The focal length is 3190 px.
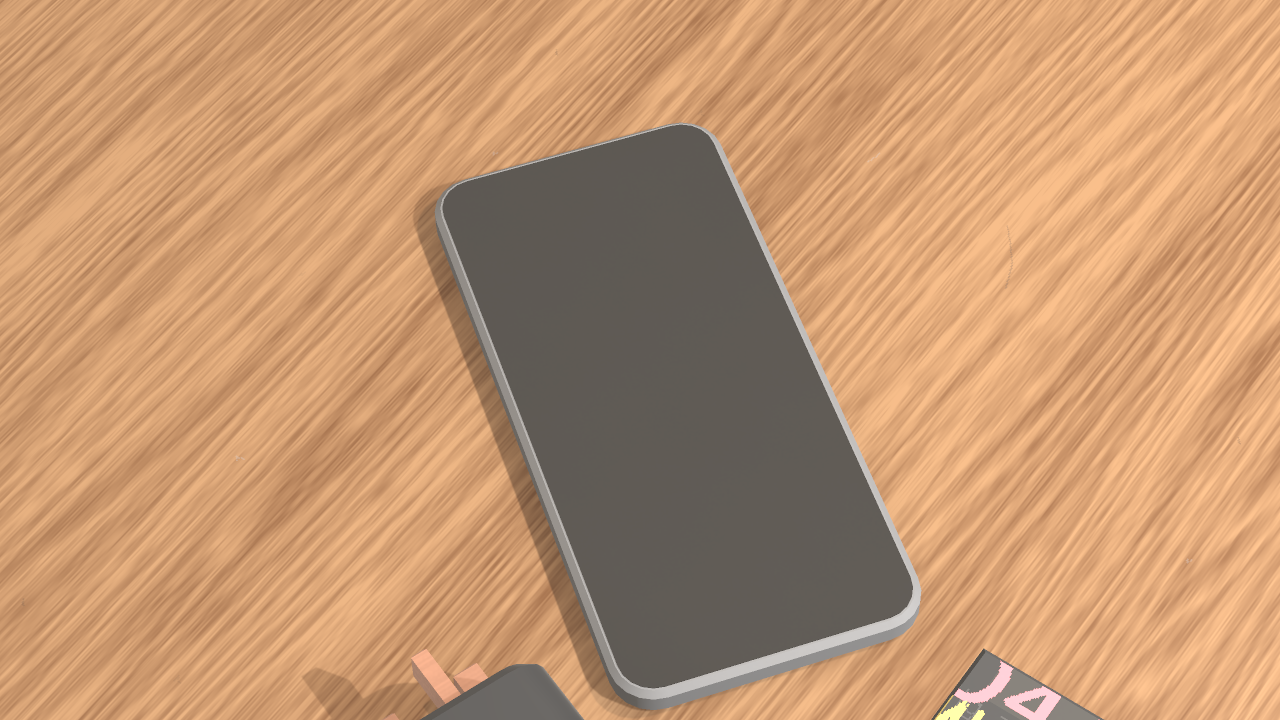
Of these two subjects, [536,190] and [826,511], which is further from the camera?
[536,190]

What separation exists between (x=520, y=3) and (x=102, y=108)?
112mm

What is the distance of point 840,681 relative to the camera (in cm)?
72.5

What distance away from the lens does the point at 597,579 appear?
731 millimetres

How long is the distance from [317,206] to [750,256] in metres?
0.111

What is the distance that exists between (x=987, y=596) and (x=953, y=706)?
9.71 inches

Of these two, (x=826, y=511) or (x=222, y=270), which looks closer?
(x=826, y=511)

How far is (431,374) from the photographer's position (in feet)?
2.536

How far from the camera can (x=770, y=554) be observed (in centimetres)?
73.4

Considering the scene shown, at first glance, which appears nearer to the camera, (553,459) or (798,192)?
(553,459)

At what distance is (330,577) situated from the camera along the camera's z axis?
2.431 ft

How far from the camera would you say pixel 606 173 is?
797mm

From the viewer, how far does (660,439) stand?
752mm

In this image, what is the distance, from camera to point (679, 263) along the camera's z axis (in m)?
0.781

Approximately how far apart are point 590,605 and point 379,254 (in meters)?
0.118

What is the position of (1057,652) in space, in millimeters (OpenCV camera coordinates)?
(95, 67, 729)

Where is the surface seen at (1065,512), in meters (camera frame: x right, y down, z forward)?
(0.100, 0.036, 0.750)
